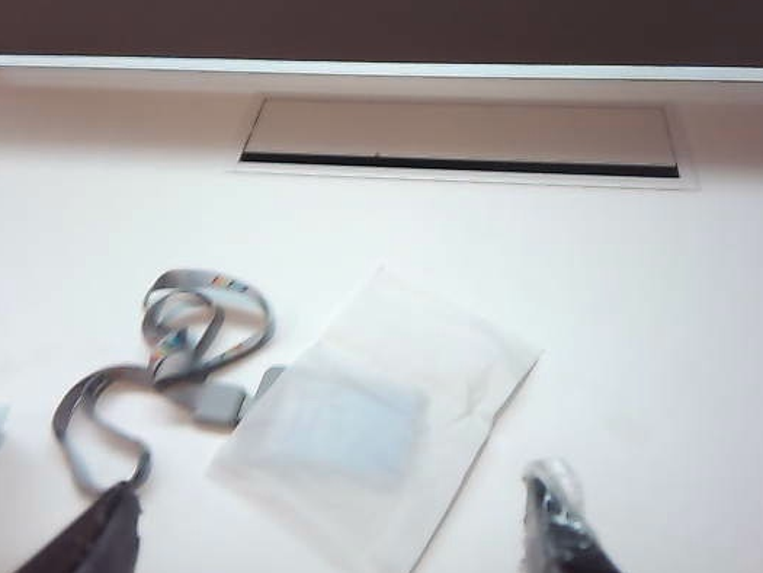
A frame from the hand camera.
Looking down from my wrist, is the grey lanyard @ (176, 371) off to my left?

yes

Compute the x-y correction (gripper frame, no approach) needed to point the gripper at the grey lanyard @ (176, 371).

5.3 in left, 8.4 in down

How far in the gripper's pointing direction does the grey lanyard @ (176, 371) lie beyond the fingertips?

about 9.7 in

